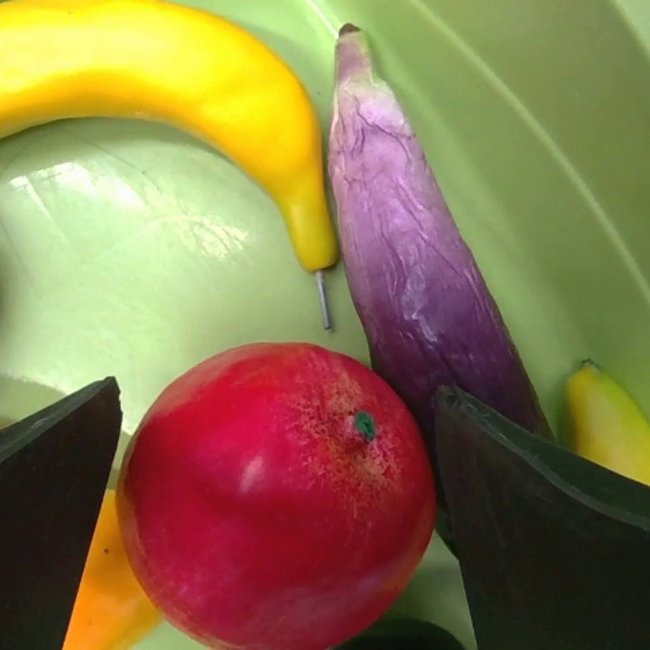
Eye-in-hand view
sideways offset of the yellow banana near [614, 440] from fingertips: 9.8 cm right.
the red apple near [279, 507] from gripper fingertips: 3.7 cm.
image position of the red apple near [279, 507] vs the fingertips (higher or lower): Lower.
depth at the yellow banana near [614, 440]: 16.9 cm.
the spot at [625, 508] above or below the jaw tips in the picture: Below.
